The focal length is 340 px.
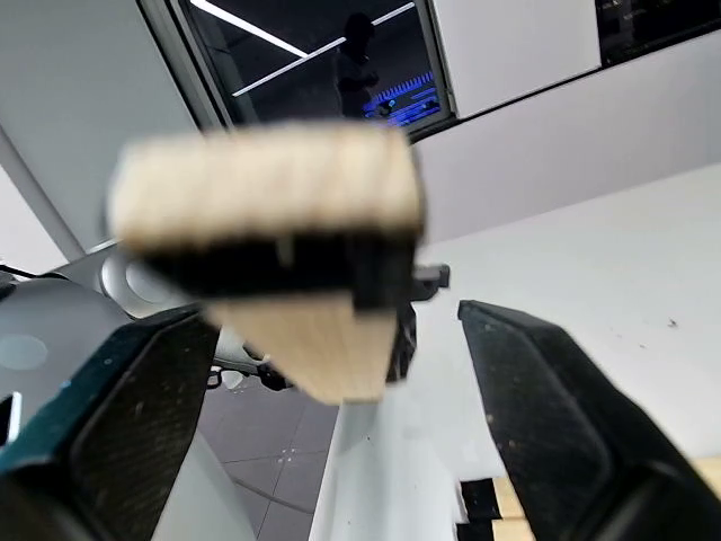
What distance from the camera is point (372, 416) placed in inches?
17.02

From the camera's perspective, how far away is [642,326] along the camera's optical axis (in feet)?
1.282

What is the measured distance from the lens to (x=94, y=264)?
0.792 feet

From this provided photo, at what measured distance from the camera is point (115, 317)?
8.43 inches

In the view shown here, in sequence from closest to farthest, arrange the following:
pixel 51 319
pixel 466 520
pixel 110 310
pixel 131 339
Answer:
pixel 131 339
pixel 51 319
pixel 110 310
pixel 466 520

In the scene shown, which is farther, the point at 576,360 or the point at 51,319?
the point at 51,319

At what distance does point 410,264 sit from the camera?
0.070 m

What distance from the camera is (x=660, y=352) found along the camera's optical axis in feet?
1.164

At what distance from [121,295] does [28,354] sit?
95mm

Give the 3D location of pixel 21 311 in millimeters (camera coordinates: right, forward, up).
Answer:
(-160, 165, -10)

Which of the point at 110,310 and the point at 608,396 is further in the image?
the point at 110,310

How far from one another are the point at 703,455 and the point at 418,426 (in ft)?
0.785

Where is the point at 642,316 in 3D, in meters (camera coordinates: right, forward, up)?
(0.342, 0.403, -0.031)

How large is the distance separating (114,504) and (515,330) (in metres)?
0.080

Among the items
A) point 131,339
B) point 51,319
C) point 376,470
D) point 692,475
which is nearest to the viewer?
point 692,475

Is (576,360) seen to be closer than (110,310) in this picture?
Yes

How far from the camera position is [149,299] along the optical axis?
25.8cm

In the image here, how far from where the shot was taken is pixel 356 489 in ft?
1.172

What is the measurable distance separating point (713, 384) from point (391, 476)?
0.310 meters

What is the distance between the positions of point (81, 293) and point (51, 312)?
0.097 feet

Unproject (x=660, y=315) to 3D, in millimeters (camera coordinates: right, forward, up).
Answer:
(356, 395, -29)

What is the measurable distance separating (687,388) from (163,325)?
0.431m

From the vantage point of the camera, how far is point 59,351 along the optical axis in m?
0.165
